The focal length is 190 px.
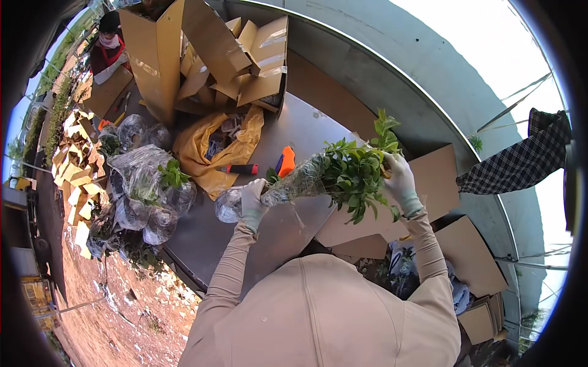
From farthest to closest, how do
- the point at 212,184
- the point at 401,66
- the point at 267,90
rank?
the point at 401,66 → the point at 212,184 → the point at 267,90

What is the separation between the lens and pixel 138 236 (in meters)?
0.596

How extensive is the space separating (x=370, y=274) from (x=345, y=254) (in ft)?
1.121

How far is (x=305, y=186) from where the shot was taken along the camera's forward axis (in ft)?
1.469

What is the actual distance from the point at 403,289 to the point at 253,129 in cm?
177.6

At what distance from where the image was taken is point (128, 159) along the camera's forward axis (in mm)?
338

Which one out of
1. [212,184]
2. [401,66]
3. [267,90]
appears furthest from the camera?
[401,66]

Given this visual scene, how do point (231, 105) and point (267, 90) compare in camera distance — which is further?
point (231, 105)

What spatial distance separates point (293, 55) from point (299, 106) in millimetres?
526

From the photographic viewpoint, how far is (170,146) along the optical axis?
2.490ft

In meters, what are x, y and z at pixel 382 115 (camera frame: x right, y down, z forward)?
(0.372, -0.298, 0.663)

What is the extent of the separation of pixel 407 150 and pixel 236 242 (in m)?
1.025

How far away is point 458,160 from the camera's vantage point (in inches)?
29.35

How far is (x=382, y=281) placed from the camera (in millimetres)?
1438

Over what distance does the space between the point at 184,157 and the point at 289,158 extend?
0.418 meters

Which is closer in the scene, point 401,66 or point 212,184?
point 212,184

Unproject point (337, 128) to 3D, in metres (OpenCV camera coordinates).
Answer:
(0.195, -0.257, 0.762)

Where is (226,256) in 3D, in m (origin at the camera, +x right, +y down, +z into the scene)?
(-0.167, 0.177, 0.444)

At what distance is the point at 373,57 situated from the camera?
0.664 metres

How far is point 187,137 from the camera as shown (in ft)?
2.461

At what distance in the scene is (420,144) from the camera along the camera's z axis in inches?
34.26

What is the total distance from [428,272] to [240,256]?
47.9 centimetres
